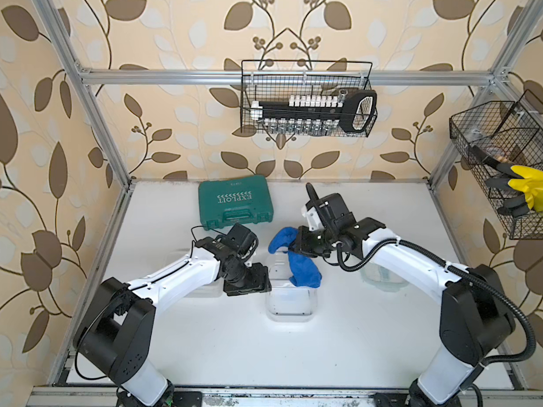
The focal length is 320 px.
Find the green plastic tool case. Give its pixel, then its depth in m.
(240, 200), 1.102 m
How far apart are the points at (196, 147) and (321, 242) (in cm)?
61.4
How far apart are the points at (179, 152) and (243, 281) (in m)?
0.609
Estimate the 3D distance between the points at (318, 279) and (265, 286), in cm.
18.8
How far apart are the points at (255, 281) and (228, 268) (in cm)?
14.1
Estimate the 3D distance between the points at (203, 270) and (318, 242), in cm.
29.9
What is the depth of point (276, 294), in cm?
94.3
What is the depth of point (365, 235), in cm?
62.8
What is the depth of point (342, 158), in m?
1.187
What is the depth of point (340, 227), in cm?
69.7
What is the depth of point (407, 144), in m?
1.133
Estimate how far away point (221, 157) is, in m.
1.186
